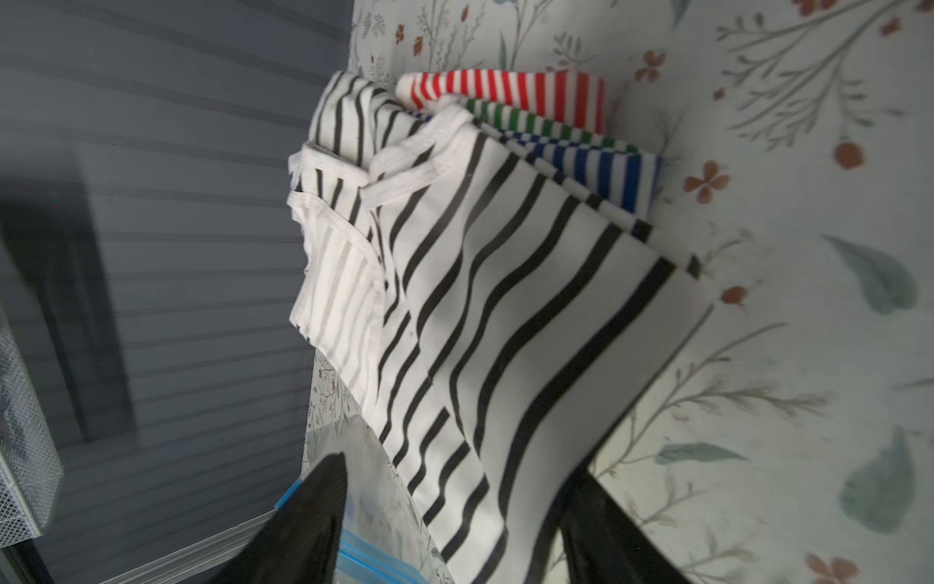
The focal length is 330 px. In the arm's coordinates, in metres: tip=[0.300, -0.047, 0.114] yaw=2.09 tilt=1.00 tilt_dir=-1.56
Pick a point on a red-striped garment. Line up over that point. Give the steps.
Red-striped garment: at (562, 96)
Going straight down, the gripper lands at: (630, 395)
Error right in the picture ~ -0.017 m
Error up in the picture ~ 0.129 m
Picture right, in the arm's axes = (cos(yaw), sin(yaw)) = (cos(2.09), sin(2.09)) = (-0.496, 0.868)
Picture up, in the arm's axes = (-sin(yaw), cos(yaw)) = (-0.868, -0.496)
Move = error right * picture right + error up * picture up = -0.017 * (-0.496, 0.868) + 0.129 * (-0.868, -0.496) = (-0.104, -0.079) m
New position = tip + move = (0.300, -0.047) + (-0.104, -0.079) = (0.196, -0.126) m
Distance to move = sqrt((-0.104)**2 + (-0.079)**2) = 0.131 m
Lined up before the move (within 0.02 m)? 0.131 >= 0.02, so no
